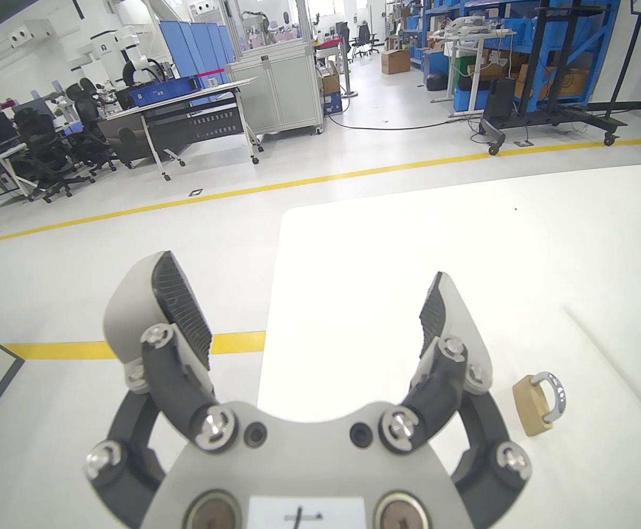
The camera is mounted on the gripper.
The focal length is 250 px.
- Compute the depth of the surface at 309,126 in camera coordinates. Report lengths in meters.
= 3.25
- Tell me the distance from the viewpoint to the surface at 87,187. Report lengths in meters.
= 3.09
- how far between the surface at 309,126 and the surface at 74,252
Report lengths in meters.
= 2.89
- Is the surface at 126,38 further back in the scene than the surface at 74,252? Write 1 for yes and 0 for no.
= 1
